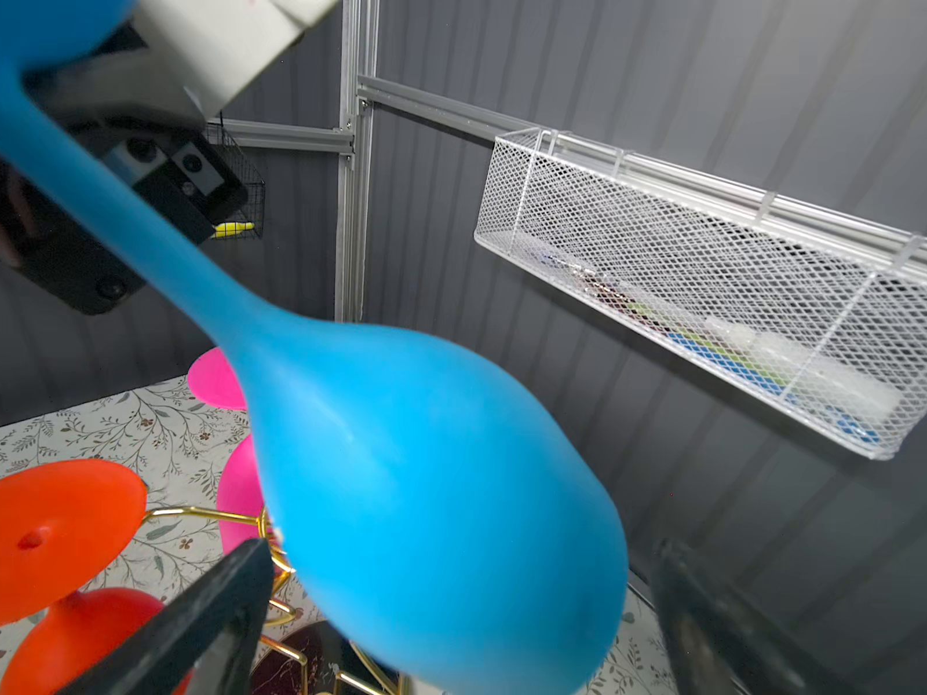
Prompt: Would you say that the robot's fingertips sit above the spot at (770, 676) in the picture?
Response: yes

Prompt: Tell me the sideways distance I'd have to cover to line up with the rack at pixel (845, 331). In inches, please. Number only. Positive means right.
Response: +10

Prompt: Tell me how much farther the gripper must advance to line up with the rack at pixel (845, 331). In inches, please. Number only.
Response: 7

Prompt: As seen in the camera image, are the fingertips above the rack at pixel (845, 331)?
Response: no

